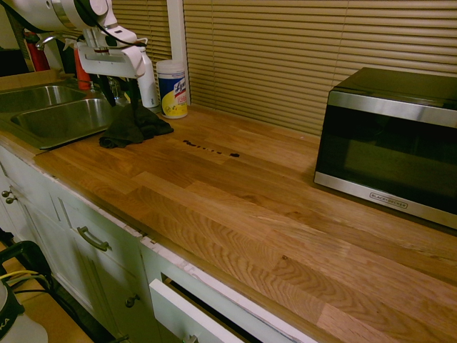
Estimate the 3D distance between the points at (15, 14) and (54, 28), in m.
0.069
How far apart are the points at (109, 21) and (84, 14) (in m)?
0.111
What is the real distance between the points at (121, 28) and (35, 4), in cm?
18.9
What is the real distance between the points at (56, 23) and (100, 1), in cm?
10.3
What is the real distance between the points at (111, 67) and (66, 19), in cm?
16.8
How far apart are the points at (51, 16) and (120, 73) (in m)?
0.192
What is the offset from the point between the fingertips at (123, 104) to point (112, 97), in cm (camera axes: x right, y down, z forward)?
-3.6, -2.3, 0.6
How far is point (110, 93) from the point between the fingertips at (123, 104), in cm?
5.0
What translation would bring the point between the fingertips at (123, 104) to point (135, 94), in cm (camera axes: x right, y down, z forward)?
4.7, -1.8, -4.1
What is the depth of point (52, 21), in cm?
58.9
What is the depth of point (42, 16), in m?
0.579
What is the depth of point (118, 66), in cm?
73.3
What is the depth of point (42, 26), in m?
0.600
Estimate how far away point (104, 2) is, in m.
0.624
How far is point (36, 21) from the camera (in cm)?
58.9
